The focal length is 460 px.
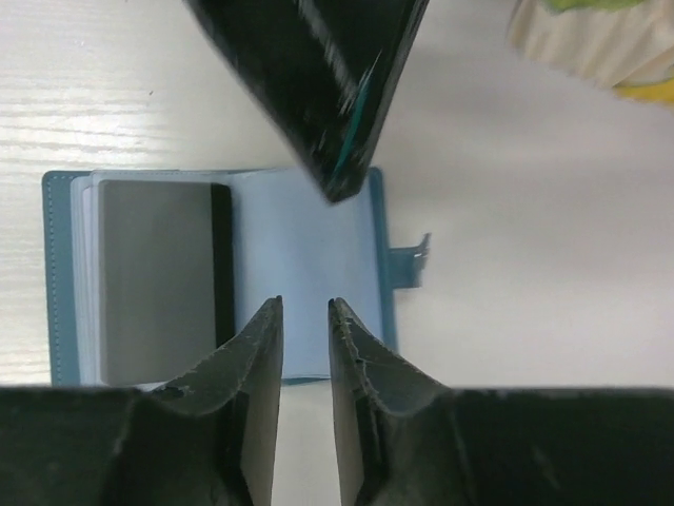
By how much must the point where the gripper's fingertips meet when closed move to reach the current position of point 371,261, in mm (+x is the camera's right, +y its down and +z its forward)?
(28, -13, 86)

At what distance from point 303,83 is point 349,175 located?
32 millimetres

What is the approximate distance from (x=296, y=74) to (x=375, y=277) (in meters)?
0.129

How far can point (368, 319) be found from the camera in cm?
23.0

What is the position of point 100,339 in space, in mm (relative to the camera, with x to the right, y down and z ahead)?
(-98, 36, 183)

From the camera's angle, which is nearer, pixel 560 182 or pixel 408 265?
pixel 408 265

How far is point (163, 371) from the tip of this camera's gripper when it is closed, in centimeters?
8.2

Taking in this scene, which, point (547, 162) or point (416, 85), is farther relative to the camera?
point (547, 162)

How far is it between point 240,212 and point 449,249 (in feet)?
0.372

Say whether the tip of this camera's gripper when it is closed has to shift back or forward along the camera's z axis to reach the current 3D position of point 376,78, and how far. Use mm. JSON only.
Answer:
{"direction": "back", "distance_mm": 22}

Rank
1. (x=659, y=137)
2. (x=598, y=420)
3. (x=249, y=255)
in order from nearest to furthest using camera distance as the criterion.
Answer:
(x=598, y=420) < (x=249, y=255) < (x=659, y=137)

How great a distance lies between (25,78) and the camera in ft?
0.626

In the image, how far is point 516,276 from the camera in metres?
0.262

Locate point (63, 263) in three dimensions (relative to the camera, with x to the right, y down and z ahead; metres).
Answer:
(-0.116, 0.004, 0.186)

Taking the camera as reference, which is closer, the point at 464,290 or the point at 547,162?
the point at 464,290

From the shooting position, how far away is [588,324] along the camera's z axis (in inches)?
10.86

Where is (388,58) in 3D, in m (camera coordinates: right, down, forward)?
(0.014, -0.053, 0.124)

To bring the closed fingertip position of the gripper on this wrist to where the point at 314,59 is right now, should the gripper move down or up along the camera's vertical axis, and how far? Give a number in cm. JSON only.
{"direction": "up", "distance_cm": 7.0}

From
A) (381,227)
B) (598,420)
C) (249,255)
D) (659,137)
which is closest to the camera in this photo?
(598,420)

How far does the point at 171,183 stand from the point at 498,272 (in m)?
0.179

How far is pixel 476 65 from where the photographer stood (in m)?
0.264

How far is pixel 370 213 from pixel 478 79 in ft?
0.343

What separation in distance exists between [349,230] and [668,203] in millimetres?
217

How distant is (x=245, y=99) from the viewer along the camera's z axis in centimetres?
22.1

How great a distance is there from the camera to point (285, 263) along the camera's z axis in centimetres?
22.2

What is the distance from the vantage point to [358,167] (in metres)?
0.144

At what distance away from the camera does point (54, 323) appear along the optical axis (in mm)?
183
